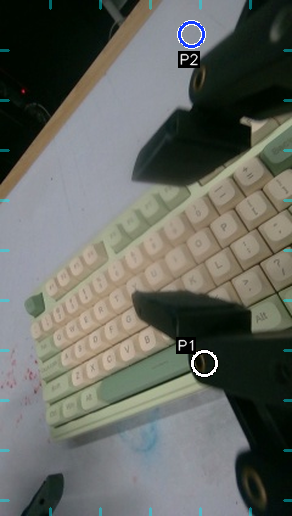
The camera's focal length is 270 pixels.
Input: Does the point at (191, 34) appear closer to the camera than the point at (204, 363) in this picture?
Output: Nope.
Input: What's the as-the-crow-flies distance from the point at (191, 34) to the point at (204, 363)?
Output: Best guess: 32.2 centimetres.
